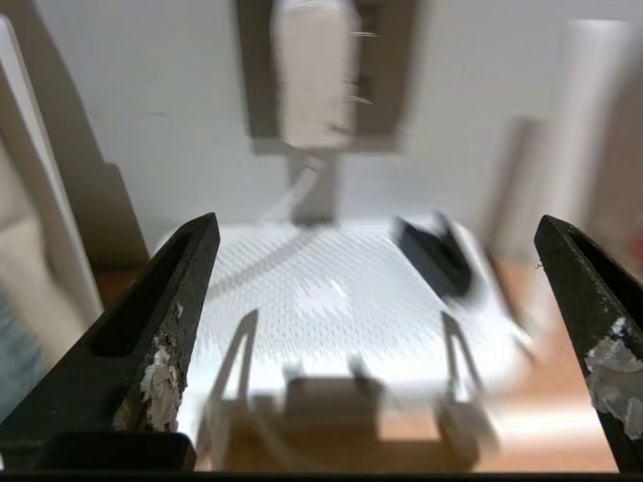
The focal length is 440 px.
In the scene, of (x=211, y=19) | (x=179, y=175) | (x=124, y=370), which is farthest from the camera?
(x=179, y=175)

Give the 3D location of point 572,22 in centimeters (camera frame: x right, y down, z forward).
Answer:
(12.4, -10.8, 20.9)

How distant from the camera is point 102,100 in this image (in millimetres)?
230

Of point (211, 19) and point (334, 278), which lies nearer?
point (211, 19)

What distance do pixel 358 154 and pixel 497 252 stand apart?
0.428ft

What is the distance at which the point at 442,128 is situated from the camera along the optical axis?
24.5 cm

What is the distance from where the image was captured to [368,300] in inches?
11.16

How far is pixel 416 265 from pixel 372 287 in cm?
3.4

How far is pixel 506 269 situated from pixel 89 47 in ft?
0.95

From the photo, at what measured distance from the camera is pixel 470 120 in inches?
9.50

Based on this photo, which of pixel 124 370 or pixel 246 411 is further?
pixel 246 411

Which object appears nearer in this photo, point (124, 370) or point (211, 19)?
point (124, 370)

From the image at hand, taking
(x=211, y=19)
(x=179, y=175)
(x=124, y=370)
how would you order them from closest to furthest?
(x=124, y=370) → (x=211, y=19) → (x=179, y=175)

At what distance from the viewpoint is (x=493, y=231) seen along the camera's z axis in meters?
0.30

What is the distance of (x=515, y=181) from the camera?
267 millimetres

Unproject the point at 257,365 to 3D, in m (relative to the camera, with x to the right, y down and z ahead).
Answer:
(-0.037, 0.074, 0.256)

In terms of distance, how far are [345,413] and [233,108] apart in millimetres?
179

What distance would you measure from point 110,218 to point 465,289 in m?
0.23

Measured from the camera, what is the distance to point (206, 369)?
10.12 inches

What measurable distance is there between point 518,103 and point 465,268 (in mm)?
103

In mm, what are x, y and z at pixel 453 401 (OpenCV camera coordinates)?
(76, 92, 244)

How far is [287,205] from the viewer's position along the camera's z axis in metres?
0.28

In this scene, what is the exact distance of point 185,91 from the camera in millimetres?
227
